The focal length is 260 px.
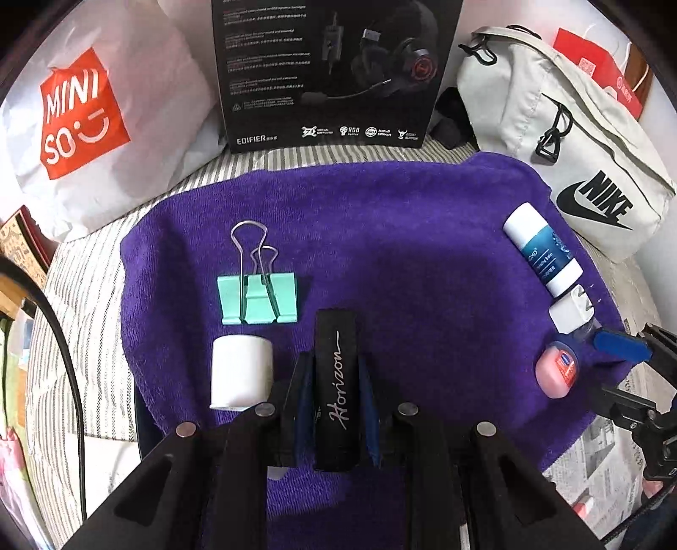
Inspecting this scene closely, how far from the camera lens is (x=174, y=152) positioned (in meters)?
0.167

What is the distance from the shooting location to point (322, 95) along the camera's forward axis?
0.185 m

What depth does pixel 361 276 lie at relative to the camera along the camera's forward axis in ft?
0.509

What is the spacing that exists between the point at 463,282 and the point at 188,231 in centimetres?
18.3

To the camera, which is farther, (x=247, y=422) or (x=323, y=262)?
(x=323, y=262)

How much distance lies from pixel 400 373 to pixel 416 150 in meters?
0.245

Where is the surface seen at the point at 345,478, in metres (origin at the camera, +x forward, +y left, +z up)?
(0.101, -0.005, -0.087)

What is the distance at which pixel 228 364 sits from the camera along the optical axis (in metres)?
0.100

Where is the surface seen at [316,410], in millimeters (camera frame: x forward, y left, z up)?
(107, 8, -52)

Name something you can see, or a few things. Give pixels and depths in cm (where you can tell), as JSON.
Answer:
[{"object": "purple terry towel", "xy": [402, 237], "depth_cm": 17.3}, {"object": "red logo", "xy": [85, 114]}, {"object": "white cylinder", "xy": [241, 372], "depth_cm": 9.8}, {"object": "white plug adapter", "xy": [571, 311]}, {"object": "black headset box", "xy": [334, 72], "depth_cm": 16.5}, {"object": "blue lid", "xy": [566, 342]}]

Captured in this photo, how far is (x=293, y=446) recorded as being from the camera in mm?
68

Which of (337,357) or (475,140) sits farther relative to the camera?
(475,140)

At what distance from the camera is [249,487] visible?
48 millimetres

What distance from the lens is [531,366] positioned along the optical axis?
0.431 ft

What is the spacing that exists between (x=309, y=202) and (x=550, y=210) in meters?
0.223

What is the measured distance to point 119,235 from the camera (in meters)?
0.169

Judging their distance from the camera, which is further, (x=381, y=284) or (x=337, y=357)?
(x=381, y=284)

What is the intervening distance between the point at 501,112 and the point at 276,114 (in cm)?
23.1
